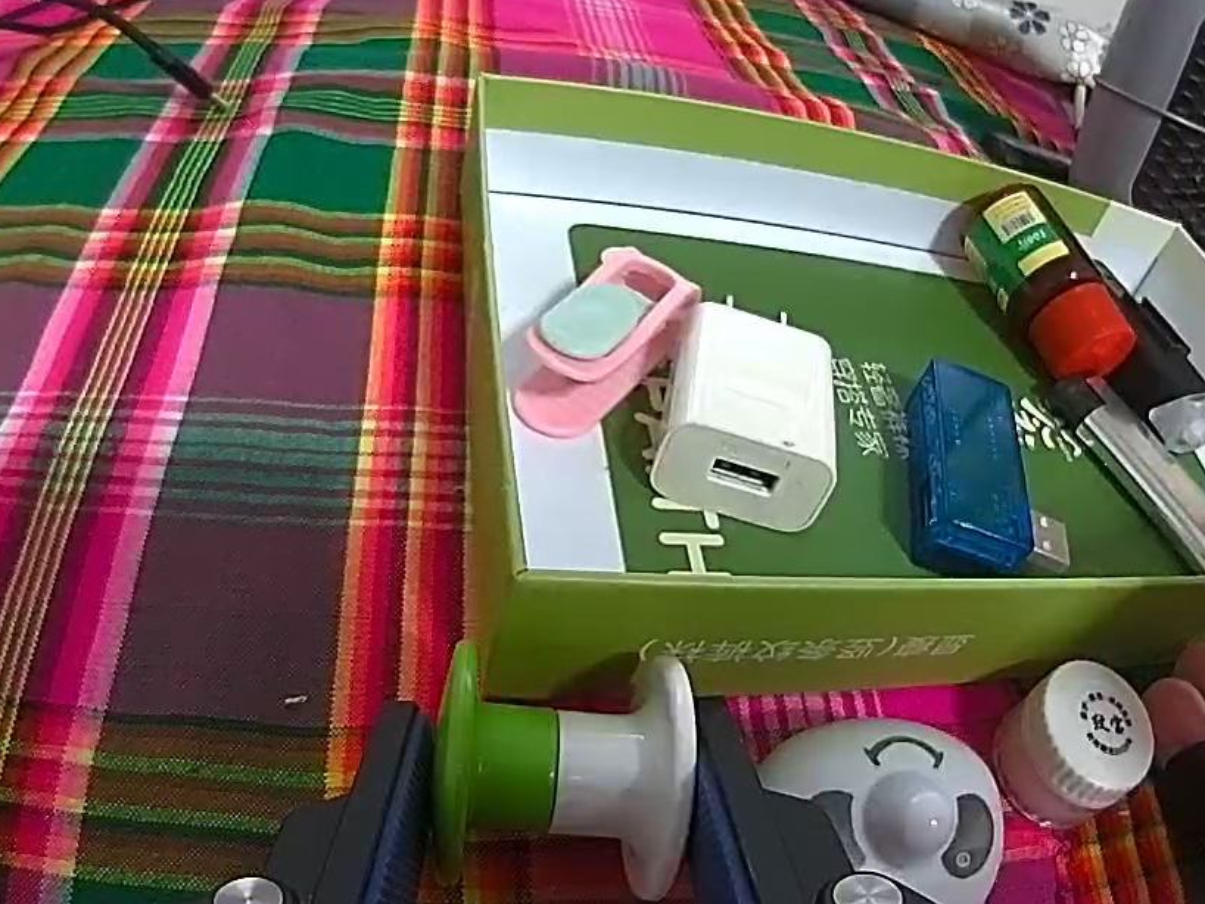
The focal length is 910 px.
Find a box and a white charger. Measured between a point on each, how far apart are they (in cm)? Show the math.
Box: at (843, 624), depth ≈ 13.0 cm
White charger: at (747, 417), depth ≈ 16.0 cm
Difference across the image ≈ 3.4 cm
Depth difference = 16.0 − 13.0 = 3.0 cm
Straight-line distance = √(difference across the image² + depth difference²) = √(3.4² + 3.0²) = 4.5 cm
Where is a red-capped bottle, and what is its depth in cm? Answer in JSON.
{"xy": [1051, 277], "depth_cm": 21.3}
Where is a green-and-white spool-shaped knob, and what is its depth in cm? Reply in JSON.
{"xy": [548, 772], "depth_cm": 10.7}
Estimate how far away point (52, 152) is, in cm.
22.0
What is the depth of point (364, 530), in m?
0.157
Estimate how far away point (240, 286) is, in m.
0.193
